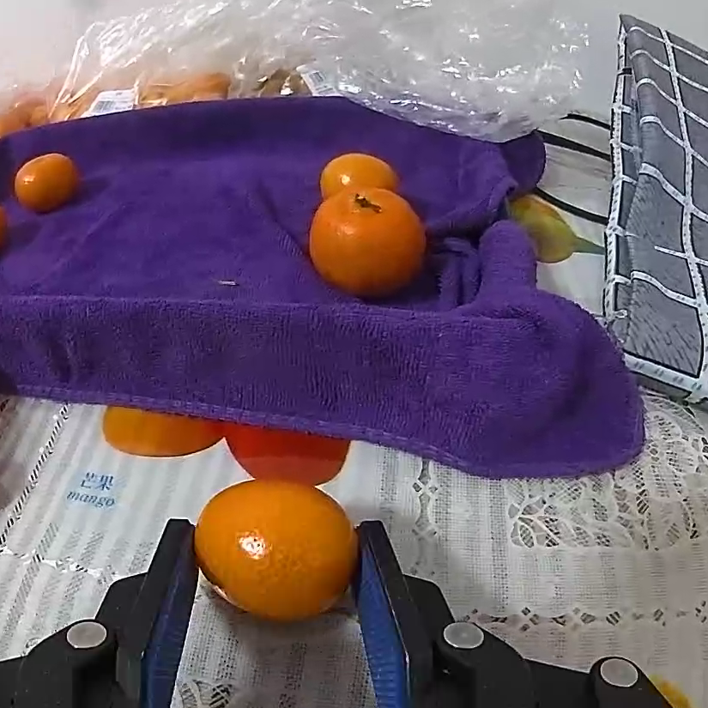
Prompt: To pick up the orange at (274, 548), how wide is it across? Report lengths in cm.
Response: approximately 3 cm

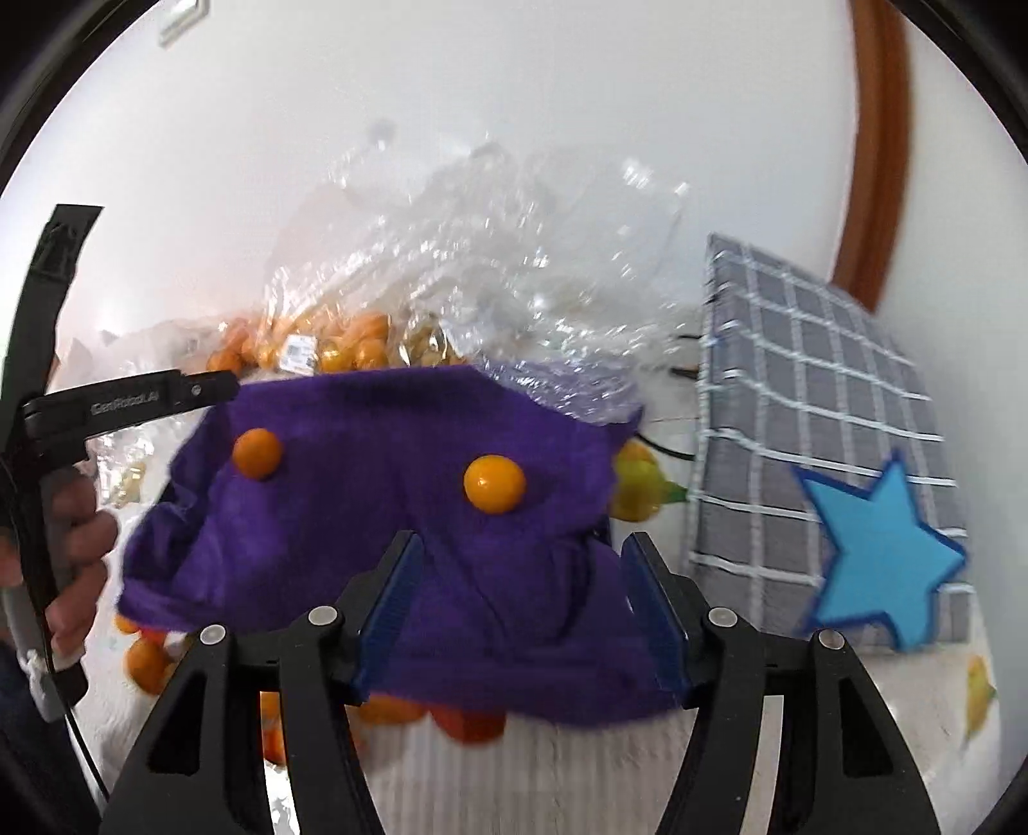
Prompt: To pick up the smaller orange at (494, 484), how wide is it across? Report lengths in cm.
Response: approximately 4 cm

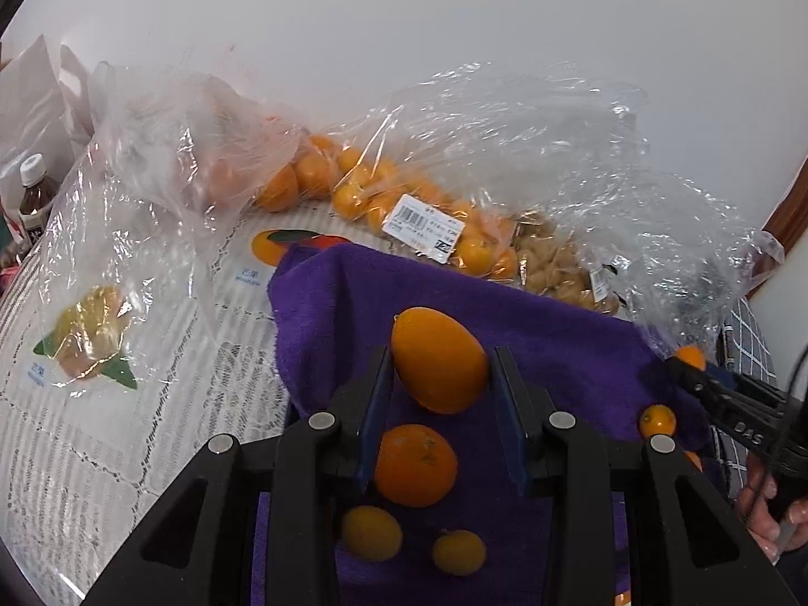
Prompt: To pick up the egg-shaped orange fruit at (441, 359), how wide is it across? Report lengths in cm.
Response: approximately 3 cm

